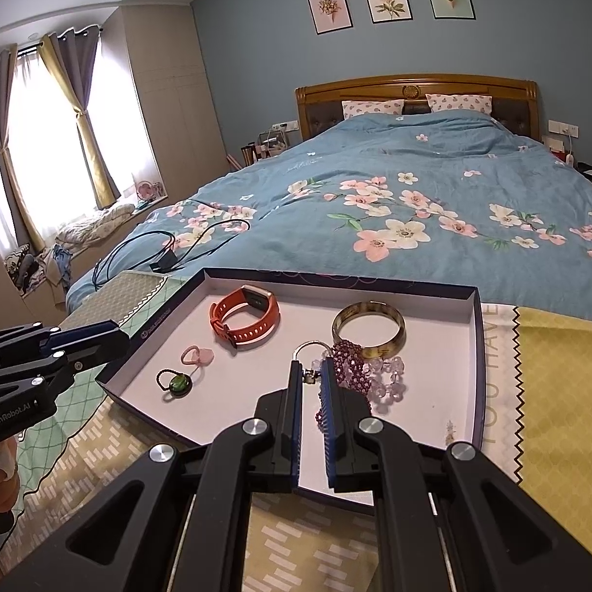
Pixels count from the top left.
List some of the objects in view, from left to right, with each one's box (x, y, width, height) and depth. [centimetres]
1. black cable: [92, 218, 158, 73]; 83.9 cm
2. white shallow box: [97, 268, 388, 238]; 21.5 cm
3. pink hair tie: [180, 345, 34, 21]; 25.4 cm
4. red smart watch: [210, 285, 70, 64]; 28.4 cm
5. tortoiseshell bangle: [332, 301, 74, 59]; 22.4 cm
6. floral pillow: [342, 100, 62, 19]; 176.5 cm
7. floral pillow: [426, 94, 66, 21]; 148.5 cm

